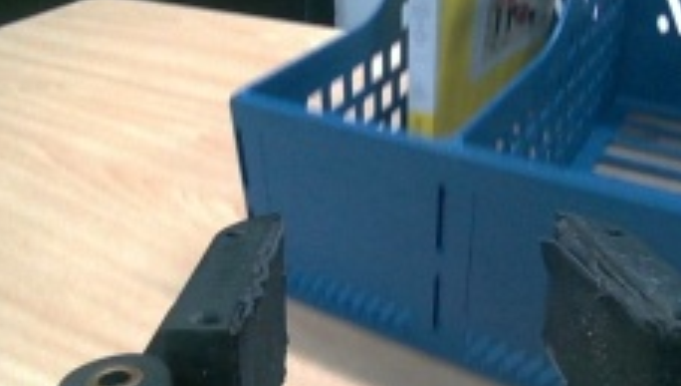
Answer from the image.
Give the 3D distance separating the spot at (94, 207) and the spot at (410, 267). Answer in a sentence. A straight line from the spot at (94, 207) to the spot at (410, 267) would be 194 millimeters long.
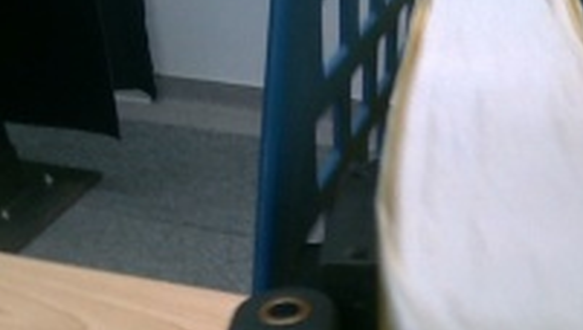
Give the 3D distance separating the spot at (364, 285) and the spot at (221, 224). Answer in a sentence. A straight line from the spot at (364, 285) to the spot at (221, 224) would be 1385 millimeters long.
